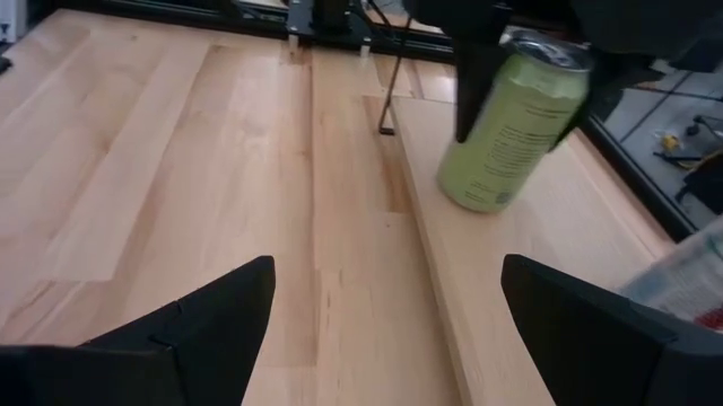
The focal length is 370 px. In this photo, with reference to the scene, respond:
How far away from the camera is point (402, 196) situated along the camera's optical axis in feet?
1.170

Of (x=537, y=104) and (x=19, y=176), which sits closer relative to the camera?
(x=537, y=104)

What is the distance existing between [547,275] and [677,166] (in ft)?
9.521

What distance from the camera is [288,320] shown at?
0.250 m

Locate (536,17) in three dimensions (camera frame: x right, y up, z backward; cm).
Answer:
(10.2, 10.9, -20.9)

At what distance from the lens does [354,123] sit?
428 millimetres

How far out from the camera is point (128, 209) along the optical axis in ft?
0.938

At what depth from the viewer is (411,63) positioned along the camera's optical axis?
22.42 inches

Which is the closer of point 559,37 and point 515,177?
point 559,37

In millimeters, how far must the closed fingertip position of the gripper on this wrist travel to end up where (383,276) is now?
184

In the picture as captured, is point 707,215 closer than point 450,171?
No

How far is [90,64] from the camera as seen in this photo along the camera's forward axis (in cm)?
40.7

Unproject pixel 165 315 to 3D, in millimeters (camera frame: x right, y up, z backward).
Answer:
(-37, -21, -69)

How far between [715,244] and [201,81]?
47.0 centimetres

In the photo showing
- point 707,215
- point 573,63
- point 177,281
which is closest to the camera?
point 573,63

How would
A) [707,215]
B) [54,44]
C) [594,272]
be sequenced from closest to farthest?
[594,272] → [54,44] → [707,215]

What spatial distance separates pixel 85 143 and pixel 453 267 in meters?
0.333

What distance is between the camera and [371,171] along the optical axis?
1.224 feet

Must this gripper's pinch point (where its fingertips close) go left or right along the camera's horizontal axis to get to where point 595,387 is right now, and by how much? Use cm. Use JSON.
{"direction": "right", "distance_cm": 3.6}

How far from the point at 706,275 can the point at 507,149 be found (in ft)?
0.415

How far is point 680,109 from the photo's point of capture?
2865mm

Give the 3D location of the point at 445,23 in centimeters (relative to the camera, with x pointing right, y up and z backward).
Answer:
(4.7, 9.8, -19.6)

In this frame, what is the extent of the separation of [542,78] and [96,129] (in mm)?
375

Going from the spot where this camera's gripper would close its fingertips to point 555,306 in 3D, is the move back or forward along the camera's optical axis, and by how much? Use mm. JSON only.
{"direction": "back", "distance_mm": 27}

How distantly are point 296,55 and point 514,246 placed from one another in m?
0.397

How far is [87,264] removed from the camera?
24.9 cm

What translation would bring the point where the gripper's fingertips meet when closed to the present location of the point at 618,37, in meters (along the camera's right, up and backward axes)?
(0.109, 0.096, -0.057)
